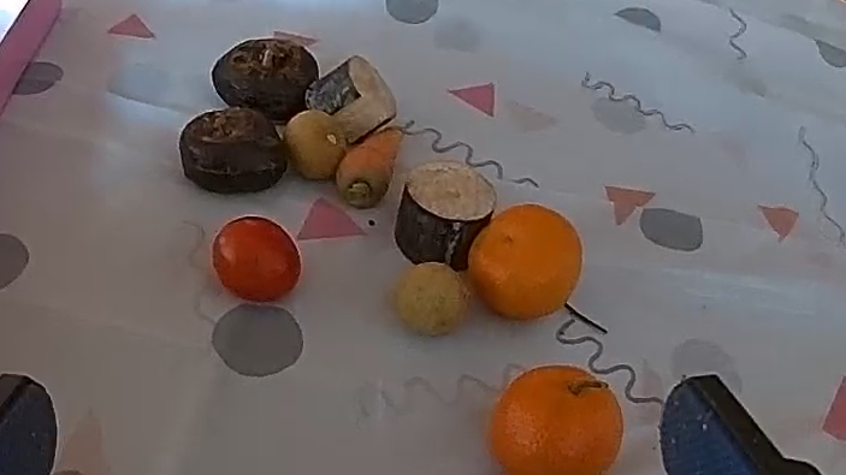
If the red tomato at pixel x=255, y=256 is the target, which direction of camera turn would correct the aim, right or left?
Answer: left
Trimming the image upward from its lower edge, which of the small carrot at pixel x=362, y=174 or the red tomato at pixel x=255, y=256 is the first to be trimmed off?
Answer: the red tomato
